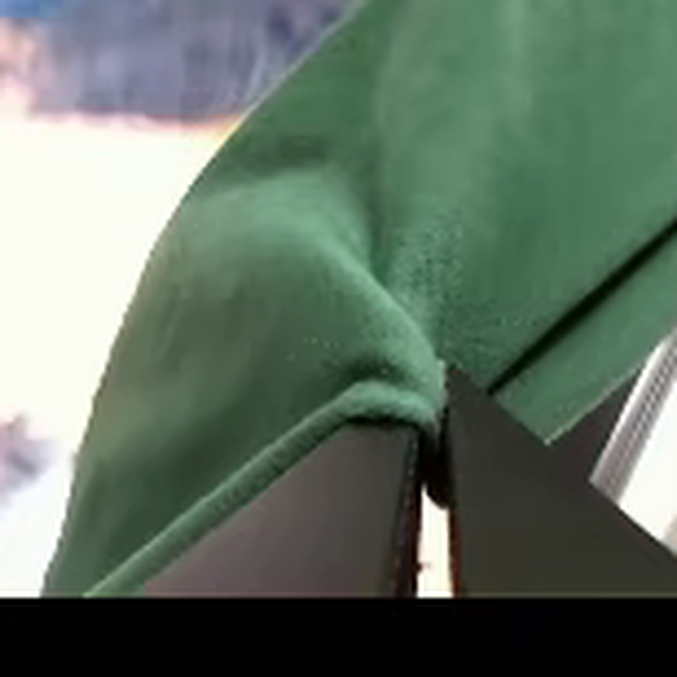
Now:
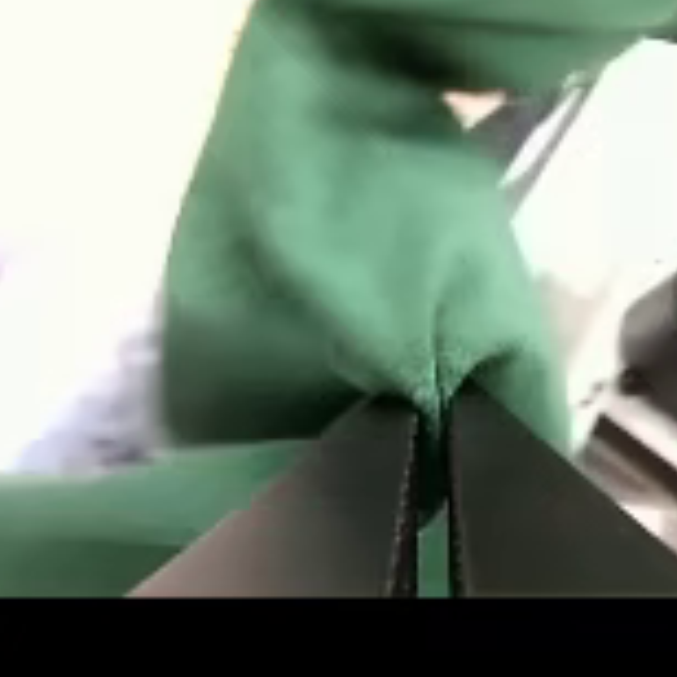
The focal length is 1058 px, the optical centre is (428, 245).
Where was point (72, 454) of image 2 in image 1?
out of view
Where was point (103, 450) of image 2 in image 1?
out of view
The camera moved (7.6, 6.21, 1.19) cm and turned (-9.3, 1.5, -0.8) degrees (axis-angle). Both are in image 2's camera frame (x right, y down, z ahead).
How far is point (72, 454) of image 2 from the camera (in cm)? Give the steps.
In image 1: out of view, so can't triangulate
Estimated depth ≈ 58.3 cm
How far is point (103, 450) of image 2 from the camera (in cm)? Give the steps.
In image 1: out of view, so can't triangulate
Estimated depth ≈ 59.1 cm
